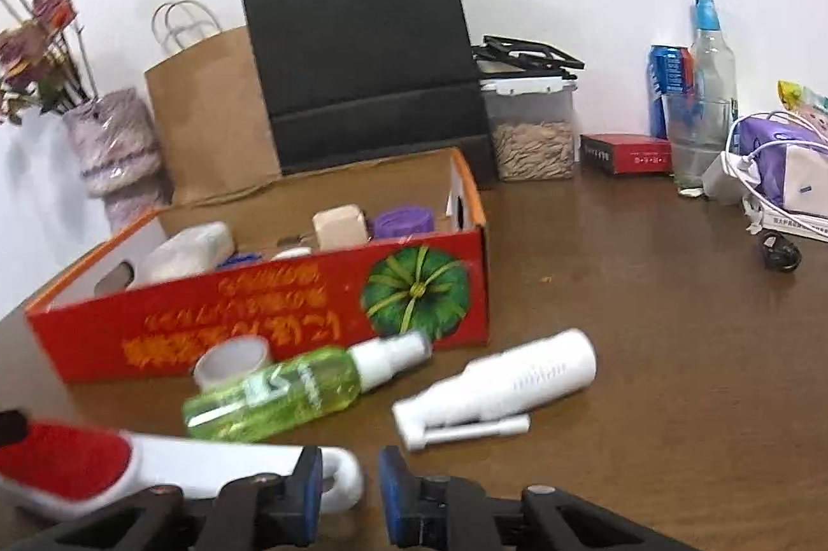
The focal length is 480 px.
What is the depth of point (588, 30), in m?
0.458
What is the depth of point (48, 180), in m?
0.764
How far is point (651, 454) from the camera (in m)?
0.170
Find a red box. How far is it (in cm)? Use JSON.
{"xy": [622, 154], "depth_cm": 45.3}
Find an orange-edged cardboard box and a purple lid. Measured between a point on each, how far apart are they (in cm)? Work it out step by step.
Orange-edged cardboard box: pixel (378, 289), depth ~ 24.9 cm
Purple lid: pixel (396, 223), depth ~ 40.2 cm
Offset in the image plane ~ 8.1 cm
Depth offset = 40.2 - 24.9 = 15.3 cm
Distance = sqrt(offset in the image plane**2 + depth offset**2) = sqrt(8.1**2 + 15.3**2) = 17.3 cm
